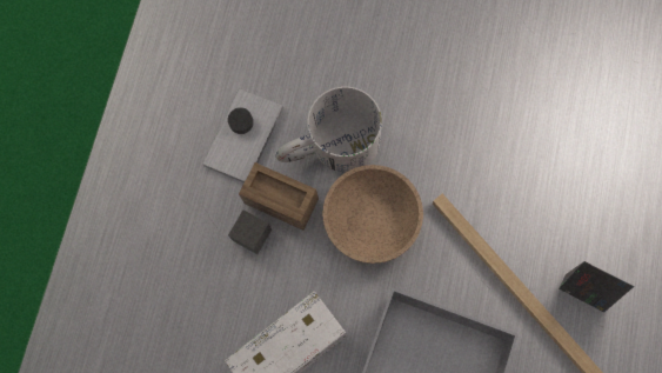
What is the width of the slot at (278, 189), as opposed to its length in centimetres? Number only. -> 2
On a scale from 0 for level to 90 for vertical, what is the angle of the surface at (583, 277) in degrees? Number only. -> 78
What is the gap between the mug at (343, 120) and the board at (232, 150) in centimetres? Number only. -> 3
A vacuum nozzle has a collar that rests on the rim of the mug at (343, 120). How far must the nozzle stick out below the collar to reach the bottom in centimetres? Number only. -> 6
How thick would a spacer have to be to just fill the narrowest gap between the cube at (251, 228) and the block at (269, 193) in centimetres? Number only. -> 1
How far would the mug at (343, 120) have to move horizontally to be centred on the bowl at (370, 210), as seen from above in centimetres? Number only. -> 9
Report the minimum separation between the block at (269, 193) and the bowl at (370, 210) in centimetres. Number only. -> 1
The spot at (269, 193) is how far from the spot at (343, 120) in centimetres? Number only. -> 12
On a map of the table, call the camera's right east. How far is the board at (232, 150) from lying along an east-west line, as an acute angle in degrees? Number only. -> 67
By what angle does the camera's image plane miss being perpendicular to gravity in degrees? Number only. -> 15
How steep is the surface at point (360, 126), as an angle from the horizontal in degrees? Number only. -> 0
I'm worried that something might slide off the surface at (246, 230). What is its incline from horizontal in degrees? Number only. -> 0
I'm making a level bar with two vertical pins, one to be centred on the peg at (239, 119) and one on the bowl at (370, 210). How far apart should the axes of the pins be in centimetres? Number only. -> 17
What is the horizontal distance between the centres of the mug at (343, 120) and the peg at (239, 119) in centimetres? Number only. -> 11
